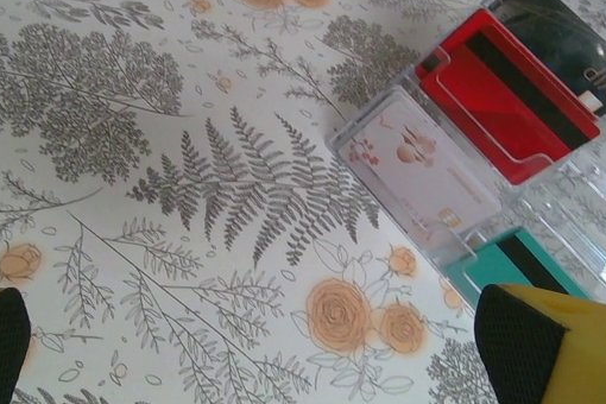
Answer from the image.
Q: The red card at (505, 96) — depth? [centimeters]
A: 26.9 centimeters
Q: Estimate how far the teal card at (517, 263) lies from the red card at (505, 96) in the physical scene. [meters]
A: 0.096 meters
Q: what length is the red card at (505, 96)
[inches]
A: 3.7 inches
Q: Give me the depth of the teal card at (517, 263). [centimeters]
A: 26.4 centimeters
